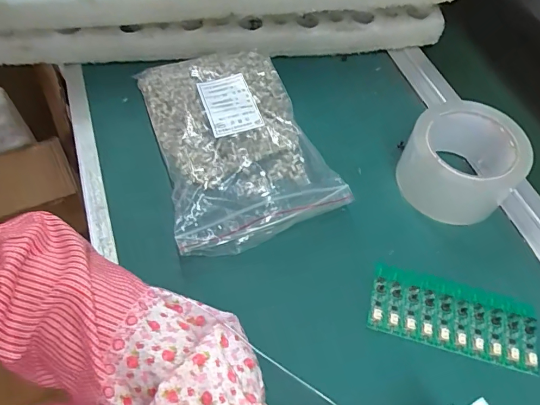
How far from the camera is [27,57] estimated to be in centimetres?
49.0

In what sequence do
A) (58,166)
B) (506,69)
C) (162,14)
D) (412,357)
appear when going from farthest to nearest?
(58,166), (506,69), (162,14), (412,357)

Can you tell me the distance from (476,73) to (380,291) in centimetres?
41.3

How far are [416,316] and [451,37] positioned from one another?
382 mm

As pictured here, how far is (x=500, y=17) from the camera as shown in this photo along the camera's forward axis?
0.539 metres

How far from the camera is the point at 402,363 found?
0.402 metres

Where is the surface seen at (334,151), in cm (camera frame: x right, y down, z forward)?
(7.2, -5.7, 47.7)

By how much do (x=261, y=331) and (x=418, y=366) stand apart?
0.149m

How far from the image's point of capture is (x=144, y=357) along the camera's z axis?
0.912ft

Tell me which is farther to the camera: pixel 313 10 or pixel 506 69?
pixel 506 69

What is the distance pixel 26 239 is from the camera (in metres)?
0.304

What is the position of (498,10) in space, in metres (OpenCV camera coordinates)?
(0.282, -0.237, 0.529)

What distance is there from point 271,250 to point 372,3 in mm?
325

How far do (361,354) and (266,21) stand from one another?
0.394 meters

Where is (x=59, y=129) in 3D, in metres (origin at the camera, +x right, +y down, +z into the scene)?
(-0.426, -0.148, 0.868)

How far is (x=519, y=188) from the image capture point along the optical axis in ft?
1.310

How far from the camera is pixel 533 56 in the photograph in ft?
1.968

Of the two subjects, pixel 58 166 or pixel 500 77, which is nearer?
pixel 500 77

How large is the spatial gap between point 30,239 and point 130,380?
12.3 cm

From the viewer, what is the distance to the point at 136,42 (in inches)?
20.20

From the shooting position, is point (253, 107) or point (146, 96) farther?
point (146, 96)

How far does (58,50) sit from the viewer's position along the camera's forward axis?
0.497 m

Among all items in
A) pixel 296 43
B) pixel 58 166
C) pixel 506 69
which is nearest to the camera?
pixel 296 43
